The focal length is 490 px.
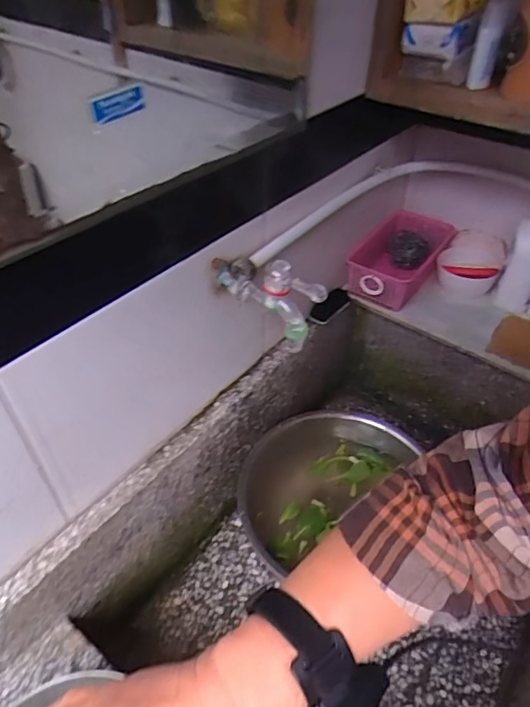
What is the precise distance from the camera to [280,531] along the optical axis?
2.270 feet

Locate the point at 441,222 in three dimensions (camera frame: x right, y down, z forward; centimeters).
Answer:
(29.1, -21.5, 81.3)

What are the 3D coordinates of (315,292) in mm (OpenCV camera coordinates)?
(48, -57, 466)

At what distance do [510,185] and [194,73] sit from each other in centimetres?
58.3

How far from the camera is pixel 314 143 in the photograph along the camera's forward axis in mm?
610

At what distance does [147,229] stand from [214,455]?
29.9 cm

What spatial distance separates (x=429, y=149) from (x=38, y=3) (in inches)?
35.32

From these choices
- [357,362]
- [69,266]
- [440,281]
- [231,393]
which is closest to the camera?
[69,266]

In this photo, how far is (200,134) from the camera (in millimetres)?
1018

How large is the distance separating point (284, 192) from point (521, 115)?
0.276 metres

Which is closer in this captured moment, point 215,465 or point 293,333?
point 293,333

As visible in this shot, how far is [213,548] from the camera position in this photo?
712 mm

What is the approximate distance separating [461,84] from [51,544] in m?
0.692

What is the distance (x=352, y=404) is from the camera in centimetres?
91.2

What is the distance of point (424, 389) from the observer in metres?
0.841

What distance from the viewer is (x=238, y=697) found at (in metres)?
0.271

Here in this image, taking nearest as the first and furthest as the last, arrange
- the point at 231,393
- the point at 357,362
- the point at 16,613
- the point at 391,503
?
the point at 391,503, the point at 16,613, the point at 231,393, the point at 357,362

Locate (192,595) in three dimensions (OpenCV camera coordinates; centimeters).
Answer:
(-9.7, 32.5, 66.4)

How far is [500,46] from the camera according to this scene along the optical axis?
21.93 inches

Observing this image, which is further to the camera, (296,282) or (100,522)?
(100,522)

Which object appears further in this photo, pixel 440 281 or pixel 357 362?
pixel 357 362

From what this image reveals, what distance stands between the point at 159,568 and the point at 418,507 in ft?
1.471

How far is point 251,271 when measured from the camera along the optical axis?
52.8 centimetres
